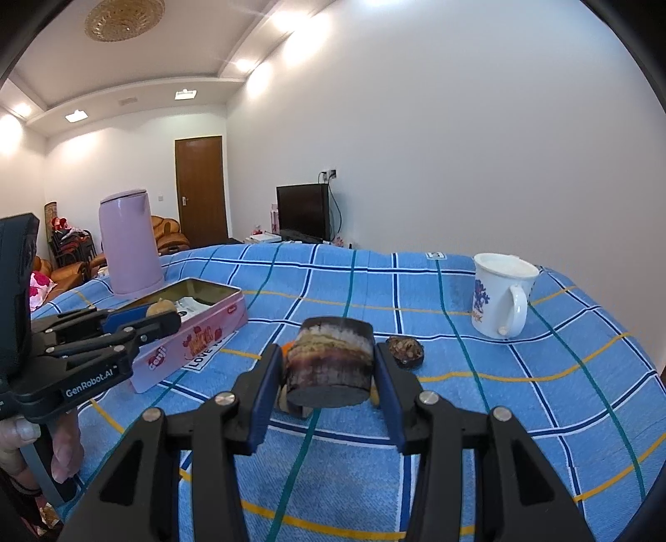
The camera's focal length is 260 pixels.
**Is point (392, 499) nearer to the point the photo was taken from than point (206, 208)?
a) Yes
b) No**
a

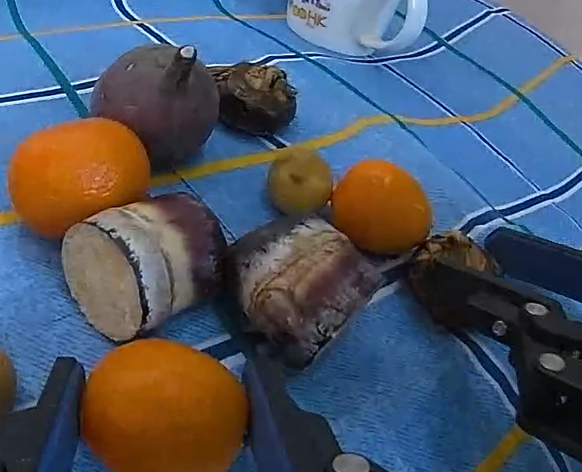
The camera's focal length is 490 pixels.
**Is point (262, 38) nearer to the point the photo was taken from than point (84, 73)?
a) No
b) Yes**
a

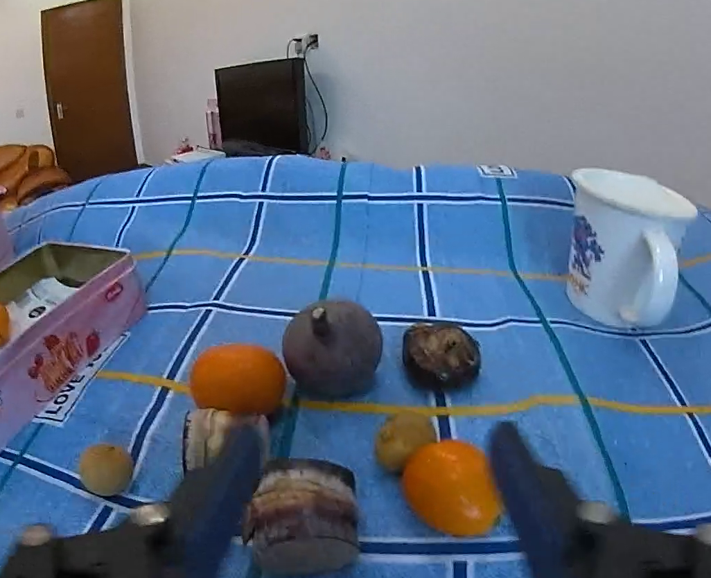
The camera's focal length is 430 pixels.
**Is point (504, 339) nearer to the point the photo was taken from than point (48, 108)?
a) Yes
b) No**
a

